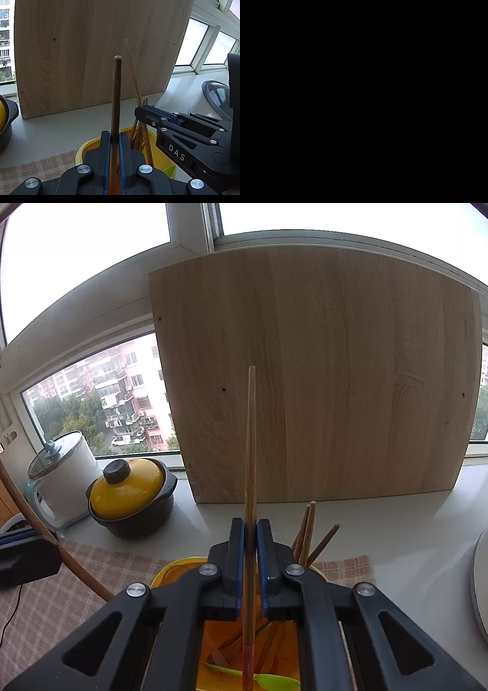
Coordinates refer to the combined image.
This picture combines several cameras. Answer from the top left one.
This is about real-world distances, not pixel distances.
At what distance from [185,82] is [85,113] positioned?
0.585 meters

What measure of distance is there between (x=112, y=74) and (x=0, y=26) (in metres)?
0.351

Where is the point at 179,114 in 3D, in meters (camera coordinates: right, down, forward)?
(0.076, 0.022, 0.202)

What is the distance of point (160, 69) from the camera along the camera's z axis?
1.932 feet

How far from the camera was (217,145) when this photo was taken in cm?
12.8

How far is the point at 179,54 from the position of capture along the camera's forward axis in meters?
0.866

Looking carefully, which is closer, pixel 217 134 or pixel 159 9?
pixel 217 134

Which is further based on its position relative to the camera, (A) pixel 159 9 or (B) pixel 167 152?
(A) pixel 159 9

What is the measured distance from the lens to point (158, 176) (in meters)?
0.074

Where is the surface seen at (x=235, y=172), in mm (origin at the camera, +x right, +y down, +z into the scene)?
(86, 55, 91)

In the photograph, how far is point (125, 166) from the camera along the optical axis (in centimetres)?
8.3

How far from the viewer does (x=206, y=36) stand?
0.848 meters

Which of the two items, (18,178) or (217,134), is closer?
(217,134)

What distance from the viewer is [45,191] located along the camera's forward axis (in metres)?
0.064

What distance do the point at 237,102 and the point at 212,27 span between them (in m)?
0.934

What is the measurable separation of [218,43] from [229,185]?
1273 millimetres

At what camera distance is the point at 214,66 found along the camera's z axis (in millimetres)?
1214
